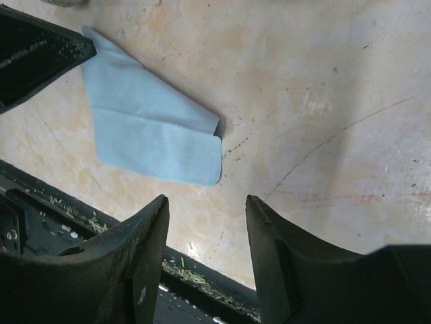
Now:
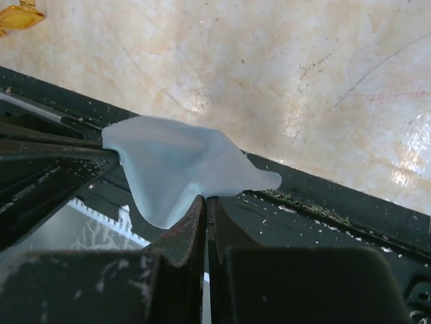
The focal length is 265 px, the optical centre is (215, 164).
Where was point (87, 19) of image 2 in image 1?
hidden
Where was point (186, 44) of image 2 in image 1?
[97, 120]
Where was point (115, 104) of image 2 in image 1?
[46, 181]
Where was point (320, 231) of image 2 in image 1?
out of view
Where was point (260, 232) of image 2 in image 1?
out of view
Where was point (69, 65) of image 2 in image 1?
[5, 137]
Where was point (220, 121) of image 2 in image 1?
hidden
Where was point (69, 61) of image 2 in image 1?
[4, 134]
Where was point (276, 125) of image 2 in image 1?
[198, 221]
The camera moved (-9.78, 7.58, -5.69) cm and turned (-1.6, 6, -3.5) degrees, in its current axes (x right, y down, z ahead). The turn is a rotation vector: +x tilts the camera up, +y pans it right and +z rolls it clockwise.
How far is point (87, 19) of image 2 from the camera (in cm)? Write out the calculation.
In image 1: hidden, so can't triangulate
Depth ≈ 33.0 cm
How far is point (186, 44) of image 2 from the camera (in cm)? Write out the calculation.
In image 1: (97, 120)
Lens distortion: small
With the camera's turn undone = (97, 120) rotated by (1.6, -6, 3.5) degrees = (65, 101)
Parallax in x = 65 − 186 = -121 px
Pixels from centre = 65 − 215 = -150 px
Depth = (focal length × move right − pixels from centre × move ahead) / parallax = (265 × (-9.78) − (-150) × (-5.69)) / (-121) = (-2591.7 − 853.5) / (-121) = -3445.2 / (-121) = 28.5 cm
